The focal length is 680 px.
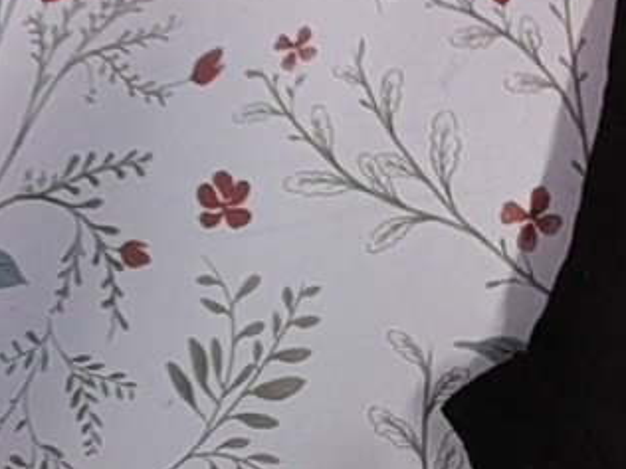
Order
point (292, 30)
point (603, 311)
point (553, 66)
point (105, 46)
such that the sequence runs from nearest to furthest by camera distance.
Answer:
point (603, 311)
point (553, 66)
point (292, 30)
point (105, 46)

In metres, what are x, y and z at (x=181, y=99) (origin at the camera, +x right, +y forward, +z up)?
(-0.037, 0.187, 0.038)

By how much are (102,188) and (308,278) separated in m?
0.070

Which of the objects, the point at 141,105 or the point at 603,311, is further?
the point at 141,105

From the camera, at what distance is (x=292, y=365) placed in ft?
0.552

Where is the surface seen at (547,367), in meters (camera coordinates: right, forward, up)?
(0.051, 0.139, -0.028)

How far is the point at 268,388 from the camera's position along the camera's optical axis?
0.169m

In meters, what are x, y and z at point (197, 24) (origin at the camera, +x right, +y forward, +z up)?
(-0.033, 0.188, 0.061)

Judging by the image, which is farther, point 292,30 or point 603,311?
point 292,30

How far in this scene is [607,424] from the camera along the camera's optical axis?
12.8 centimetres

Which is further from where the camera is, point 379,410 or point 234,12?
point 234,12

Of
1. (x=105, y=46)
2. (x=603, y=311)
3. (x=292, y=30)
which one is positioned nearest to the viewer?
(x=603, y=311)

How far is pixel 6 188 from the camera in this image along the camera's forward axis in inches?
8.12

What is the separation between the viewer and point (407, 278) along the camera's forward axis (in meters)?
0.161

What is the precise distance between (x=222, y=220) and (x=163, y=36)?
60 mm

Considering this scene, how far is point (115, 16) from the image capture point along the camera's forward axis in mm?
198

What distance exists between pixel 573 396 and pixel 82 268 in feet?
0.457

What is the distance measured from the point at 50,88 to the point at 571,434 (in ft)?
0.593

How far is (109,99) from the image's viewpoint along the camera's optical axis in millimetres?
195

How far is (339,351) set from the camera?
0.539ft

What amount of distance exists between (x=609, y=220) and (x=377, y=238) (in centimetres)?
5.6

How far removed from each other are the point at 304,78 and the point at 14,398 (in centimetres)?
13.4

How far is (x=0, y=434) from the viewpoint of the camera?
0.198 meters
